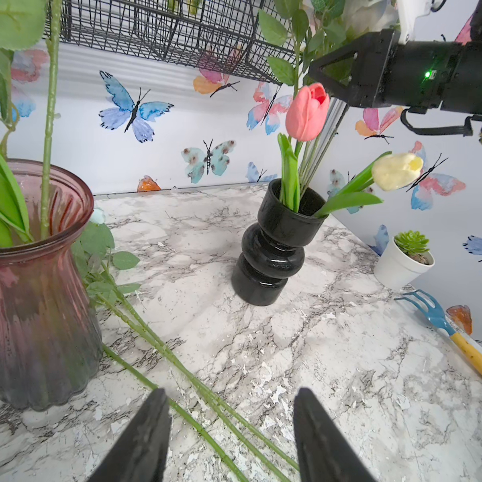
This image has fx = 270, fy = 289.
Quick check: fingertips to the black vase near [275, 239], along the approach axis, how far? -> About 0.289 m.
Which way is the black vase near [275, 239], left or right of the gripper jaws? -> Right for the black vase near [275, 239].
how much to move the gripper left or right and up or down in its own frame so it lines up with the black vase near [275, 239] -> Go 0.071 m right and 0.081 m down.
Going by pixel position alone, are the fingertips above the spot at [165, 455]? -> Yes.
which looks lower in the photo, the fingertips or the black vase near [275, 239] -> The fingertips are lower in the photo.
